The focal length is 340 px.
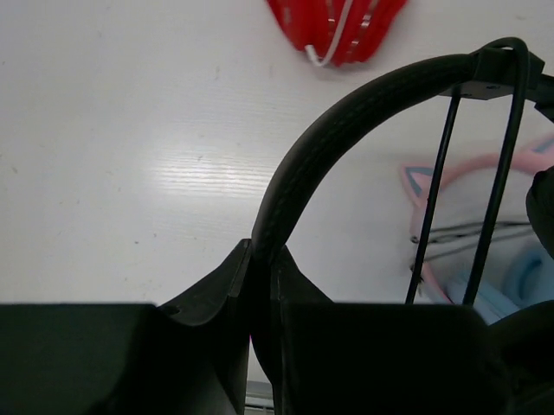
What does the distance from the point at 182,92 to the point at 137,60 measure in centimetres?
6.9

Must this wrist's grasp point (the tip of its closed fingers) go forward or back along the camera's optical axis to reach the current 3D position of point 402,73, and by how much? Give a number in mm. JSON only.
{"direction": "back", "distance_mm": 47}

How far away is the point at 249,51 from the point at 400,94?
0.34 meters

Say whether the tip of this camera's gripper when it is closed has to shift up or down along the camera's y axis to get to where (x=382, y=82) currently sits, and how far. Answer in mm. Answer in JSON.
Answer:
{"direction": "up", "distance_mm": 56}

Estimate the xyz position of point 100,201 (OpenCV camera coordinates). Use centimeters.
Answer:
(-22.0, -1.2, 42.2)

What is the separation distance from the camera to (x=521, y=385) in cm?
13.4

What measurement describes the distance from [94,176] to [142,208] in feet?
0.24

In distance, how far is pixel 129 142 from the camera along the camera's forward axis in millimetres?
415

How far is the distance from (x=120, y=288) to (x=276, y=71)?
12.94 inches

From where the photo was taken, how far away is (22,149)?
0.43 meters

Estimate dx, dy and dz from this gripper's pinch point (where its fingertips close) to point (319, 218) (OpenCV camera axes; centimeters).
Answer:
(5.6, -0.8, 25.2)

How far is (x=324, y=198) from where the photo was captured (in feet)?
1.31

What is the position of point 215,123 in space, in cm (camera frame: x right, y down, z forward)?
(-7.4, -10.4, 40.5)

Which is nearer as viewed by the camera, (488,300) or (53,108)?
(488,300)

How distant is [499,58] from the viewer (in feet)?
0.35

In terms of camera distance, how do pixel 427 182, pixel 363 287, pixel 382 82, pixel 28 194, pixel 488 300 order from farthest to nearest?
1. pixel 28 194
2. pixel 363 287
3. pixel 427 182
4. pixel 488 300
5. pixel 382 82

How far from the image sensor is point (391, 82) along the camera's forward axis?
4.02 inches

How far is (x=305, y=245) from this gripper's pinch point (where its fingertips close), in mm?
260

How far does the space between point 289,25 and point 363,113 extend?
29.4 centimetres

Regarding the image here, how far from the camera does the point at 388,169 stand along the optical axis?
0.39 meters

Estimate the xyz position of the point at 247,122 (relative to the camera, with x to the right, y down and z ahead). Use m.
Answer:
(-0.035, -0.104, 0.402)

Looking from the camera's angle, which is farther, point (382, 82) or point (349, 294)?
point (349, 294)

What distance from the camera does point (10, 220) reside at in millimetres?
433

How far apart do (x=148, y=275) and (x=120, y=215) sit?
82 millimetres

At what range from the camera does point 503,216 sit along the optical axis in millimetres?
382

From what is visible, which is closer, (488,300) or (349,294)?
(488,300)

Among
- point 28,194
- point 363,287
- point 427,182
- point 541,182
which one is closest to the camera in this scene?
point 541,182
